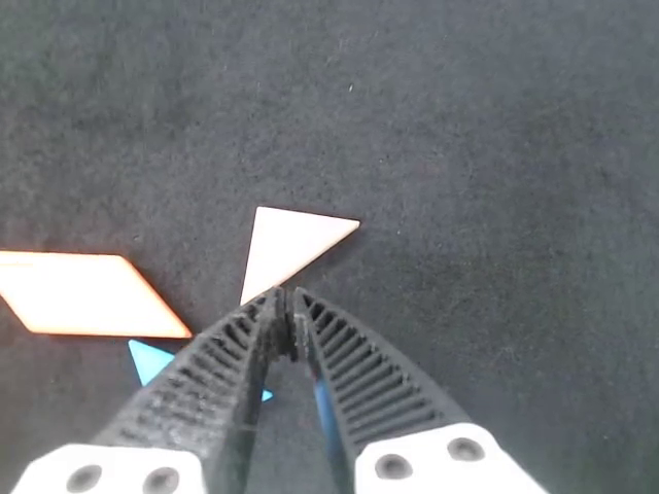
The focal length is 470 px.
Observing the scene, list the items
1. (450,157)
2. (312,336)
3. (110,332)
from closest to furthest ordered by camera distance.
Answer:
(312,336) < (110,332) < (450,157)

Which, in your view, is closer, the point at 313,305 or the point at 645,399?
the point at 313,305

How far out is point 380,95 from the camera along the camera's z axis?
0.576ft

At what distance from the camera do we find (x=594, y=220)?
6.54 inches

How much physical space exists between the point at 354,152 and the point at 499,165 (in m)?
0.05

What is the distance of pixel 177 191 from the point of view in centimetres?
16.5

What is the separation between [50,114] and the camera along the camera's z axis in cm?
17.0

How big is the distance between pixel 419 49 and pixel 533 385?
12.8 cm

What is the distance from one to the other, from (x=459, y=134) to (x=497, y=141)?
1.4 centimetres

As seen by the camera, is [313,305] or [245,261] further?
[245,261]

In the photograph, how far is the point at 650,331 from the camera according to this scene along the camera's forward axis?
6.23 inches

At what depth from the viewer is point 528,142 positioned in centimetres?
17.2

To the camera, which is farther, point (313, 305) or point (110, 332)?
point (110, 332)

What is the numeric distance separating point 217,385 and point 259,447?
2.58 inches

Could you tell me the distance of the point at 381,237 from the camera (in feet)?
0.54

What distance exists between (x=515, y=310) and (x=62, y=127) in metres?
0.17

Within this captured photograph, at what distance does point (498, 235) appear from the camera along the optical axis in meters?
0.16

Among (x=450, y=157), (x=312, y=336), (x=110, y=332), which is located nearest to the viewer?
(x=312, y=336)

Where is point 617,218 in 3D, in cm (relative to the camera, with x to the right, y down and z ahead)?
(10.4, -0.8, 16.6)

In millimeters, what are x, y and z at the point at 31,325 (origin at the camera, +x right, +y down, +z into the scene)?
(-91, 27, 147)

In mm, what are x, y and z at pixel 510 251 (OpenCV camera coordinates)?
(65, 4, 163)

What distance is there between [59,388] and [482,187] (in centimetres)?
15.7

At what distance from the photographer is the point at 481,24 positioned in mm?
183
